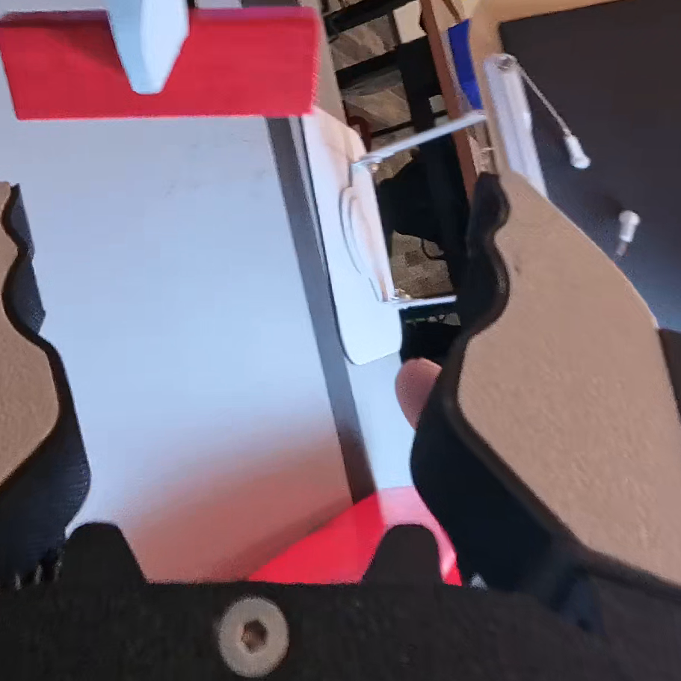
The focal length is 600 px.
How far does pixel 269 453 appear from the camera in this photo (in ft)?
1.180

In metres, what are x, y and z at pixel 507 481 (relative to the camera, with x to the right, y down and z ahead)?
(0.016, 0.014, 0.073)

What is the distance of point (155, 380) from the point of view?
0.883 ft

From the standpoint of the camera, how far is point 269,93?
164mm

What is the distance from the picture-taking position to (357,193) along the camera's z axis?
0.558 metres

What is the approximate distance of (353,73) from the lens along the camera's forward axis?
196.1 cm

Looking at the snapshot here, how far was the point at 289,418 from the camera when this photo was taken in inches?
15.32

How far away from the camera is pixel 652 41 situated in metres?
0.456

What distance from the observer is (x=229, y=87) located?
0.525 feet

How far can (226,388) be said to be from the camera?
0.324 metres
